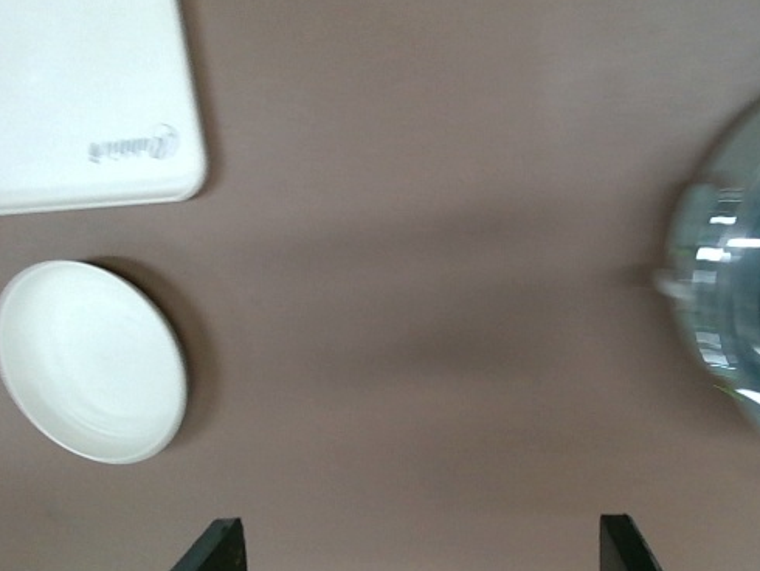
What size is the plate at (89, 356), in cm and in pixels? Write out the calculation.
Real size ≈ 20.6 cm
Edges: (11, 282), (170, 441)
Size in the image = sqrt((170 - 11)^2 + (441 - 282)^2) = 225 px
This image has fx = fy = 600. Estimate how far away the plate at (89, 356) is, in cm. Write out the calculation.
Depth = focal length * real size / size in the image = 600 * 20.6 / 225 = 54.9 cm
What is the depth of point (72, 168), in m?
0.52
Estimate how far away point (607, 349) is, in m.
0.47
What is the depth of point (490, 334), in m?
0.49
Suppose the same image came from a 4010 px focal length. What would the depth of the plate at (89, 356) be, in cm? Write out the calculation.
Depth = focal length * real size / size in the image = 4010 * 20.6 / 225 = 367.1 cm
